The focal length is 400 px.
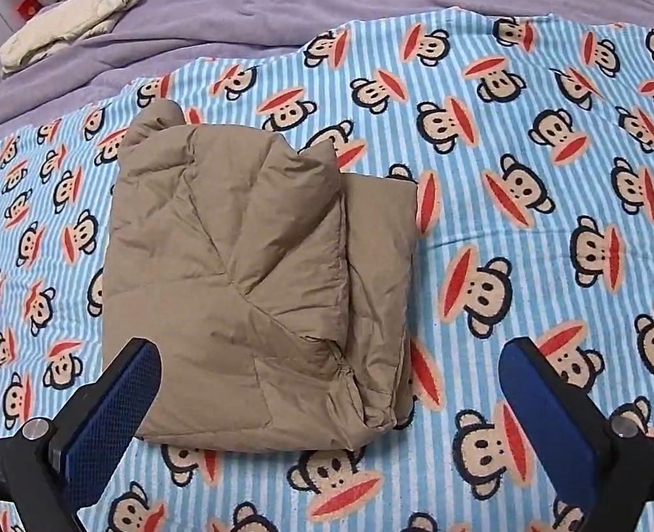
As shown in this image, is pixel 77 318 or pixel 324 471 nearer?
pixel 324 471

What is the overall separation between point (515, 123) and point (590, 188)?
123mm

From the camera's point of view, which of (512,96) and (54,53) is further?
(54,53)

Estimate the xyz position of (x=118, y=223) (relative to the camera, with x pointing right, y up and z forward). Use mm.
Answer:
(-211, 39, 367)

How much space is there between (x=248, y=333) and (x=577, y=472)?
266 mm

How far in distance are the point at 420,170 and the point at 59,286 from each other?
0.513m

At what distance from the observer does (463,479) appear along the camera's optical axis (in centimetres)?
30.0

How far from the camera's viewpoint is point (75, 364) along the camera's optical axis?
425mm

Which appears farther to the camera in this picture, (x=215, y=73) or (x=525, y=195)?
(x=215, y=73)

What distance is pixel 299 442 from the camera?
0.303 metres

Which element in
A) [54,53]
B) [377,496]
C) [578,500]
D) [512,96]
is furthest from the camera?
[54,53]

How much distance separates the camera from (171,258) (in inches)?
13.19

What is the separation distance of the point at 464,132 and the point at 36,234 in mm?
651

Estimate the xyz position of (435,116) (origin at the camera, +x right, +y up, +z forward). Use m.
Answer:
(0.133, 0.180, 0.453)

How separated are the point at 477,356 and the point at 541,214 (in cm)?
17.1

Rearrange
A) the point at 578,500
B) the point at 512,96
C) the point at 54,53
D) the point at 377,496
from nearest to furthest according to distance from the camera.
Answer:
the point at 578,500, the point at 377,496, the point at 512,96, the point at 54,53

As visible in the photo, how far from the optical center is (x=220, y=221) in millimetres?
329

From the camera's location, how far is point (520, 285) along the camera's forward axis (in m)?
0.363

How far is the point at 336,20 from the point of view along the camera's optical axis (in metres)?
0.560

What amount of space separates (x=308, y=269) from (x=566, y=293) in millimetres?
254

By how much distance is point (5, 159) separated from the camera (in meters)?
0.640

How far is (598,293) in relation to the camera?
336 millimetres

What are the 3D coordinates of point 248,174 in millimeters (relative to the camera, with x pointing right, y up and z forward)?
(-67, 77, 332)
